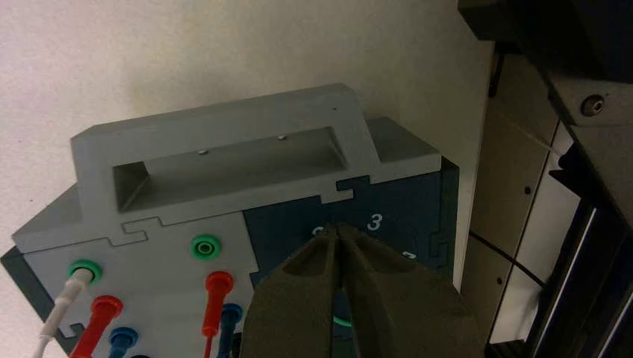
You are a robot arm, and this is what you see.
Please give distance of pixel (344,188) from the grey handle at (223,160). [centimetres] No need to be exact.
Approx. 8 cm.
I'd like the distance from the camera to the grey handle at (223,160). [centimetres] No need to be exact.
Approx. 19 cm.
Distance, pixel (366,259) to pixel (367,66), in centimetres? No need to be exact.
Approx. 16 cm.
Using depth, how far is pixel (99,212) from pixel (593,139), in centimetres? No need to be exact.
Approx. 23 cm.
